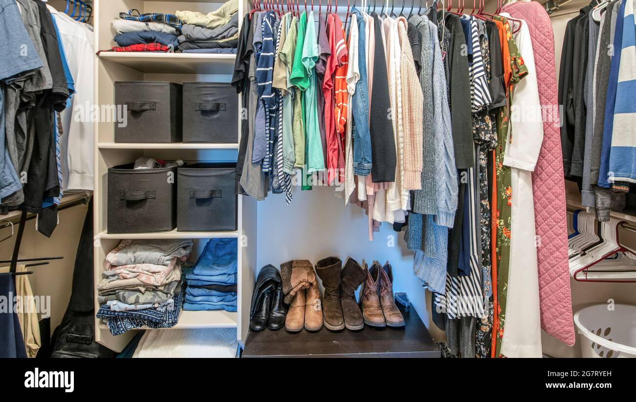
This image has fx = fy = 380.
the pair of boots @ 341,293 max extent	0.3 metres
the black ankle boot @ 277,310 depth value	1.6 metres
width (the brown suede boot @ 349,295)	0.1 metres
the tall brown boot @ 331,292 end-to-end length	0.3 metres
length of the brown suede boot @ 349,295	0.3 metres
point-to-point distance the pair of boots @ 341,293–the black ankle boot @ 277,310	0.3 metres
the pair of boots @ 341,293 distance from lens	1.7 metres
